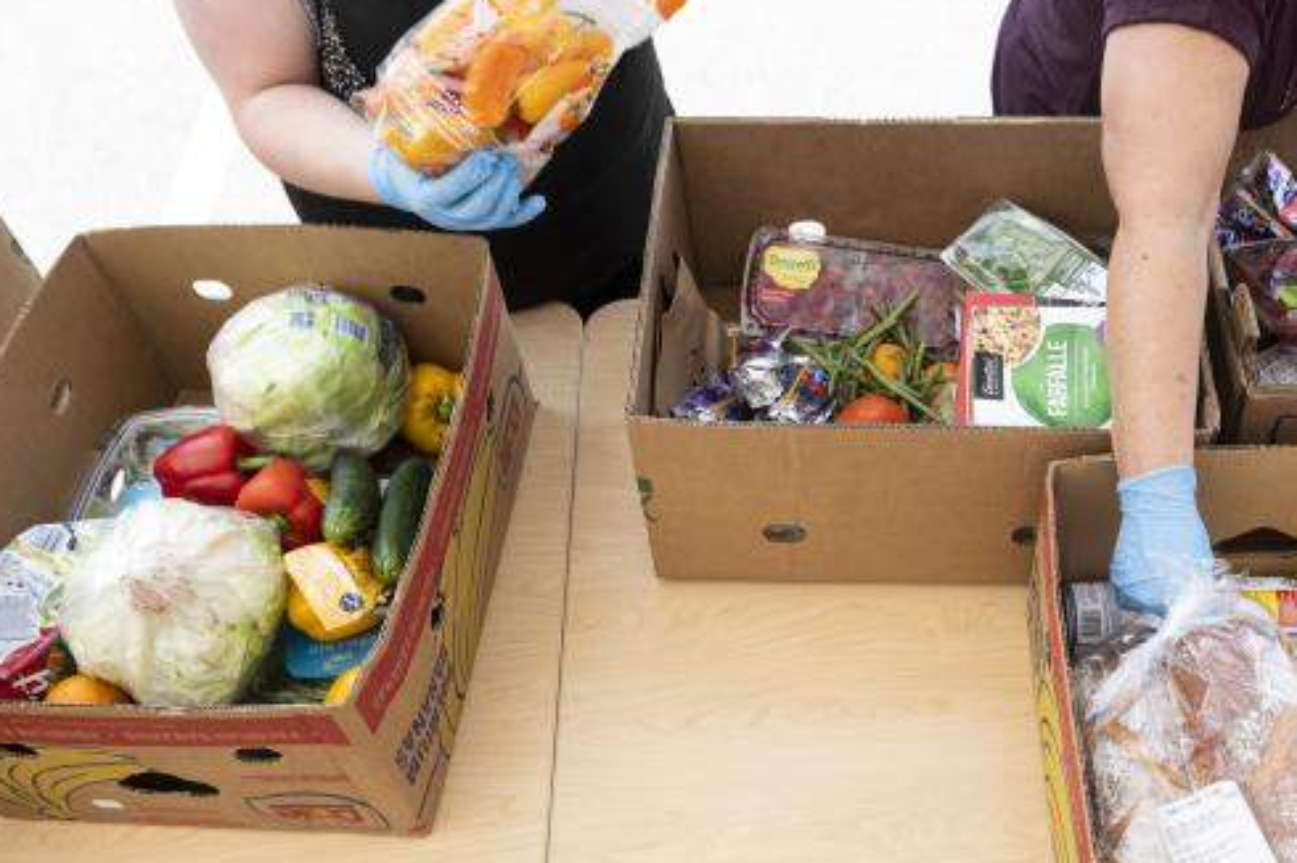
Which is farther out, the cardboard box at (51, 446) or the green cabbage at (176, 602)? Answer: cardboard box
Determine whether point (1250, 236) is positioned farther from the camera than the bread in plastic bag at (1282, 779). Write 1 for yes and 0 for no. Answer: 1
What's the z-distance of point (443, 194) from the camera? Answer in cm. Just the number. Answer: 115.3
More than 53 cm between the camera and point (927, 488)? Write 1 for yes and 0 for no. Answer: 1
